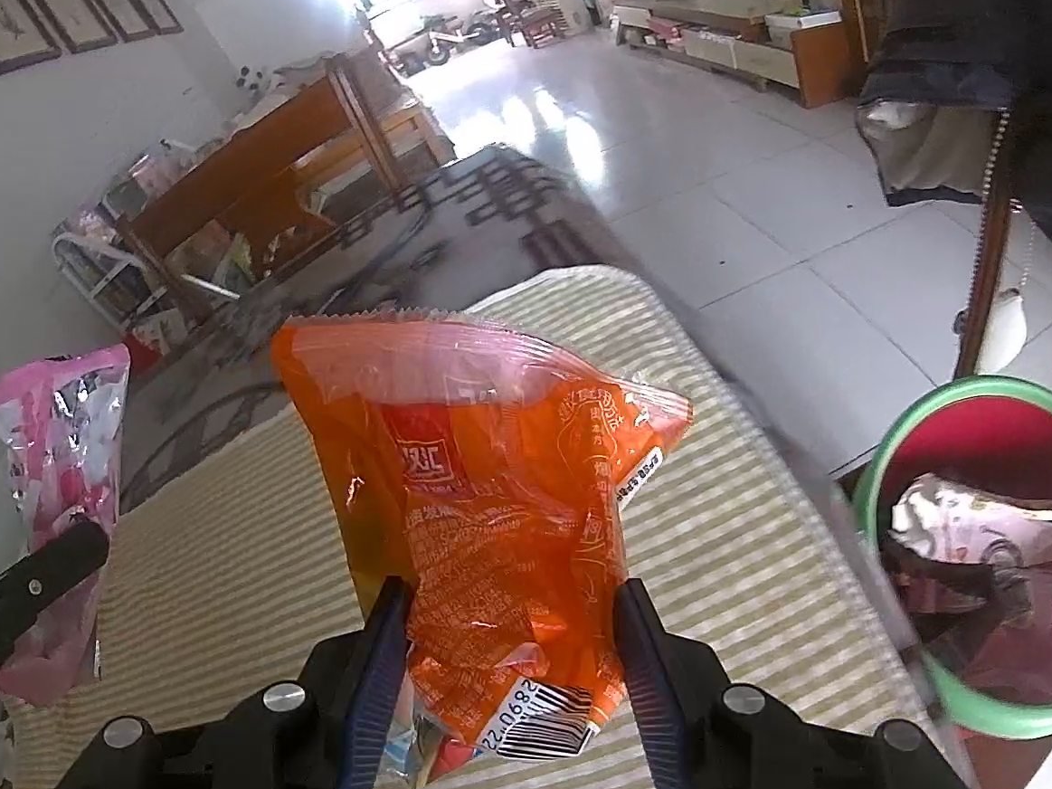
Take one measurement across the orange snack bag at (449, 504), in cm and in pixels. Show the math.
Real size ≈ 7.6 cm
Opposite edges: (408, 674), (494, 326)
Apparent size = sqrt((494 - 408)^2 + (674 - 326)^2) = 358 px
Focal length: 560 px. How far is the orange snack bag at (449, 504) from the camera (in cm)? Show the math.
Distance = focal length * real size / apparent size = 560 * 7.6 / 358 = 11.9 cm
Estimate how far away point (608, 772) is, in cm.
20.7
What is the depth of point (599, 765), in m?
0.21
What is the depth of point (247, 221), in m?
0.69
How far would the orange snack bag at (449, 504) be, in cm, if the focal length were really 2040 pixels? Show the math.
Distance = focal length * real size / apparent size = 2040 * 7.6 / 358 = 43.3 cm
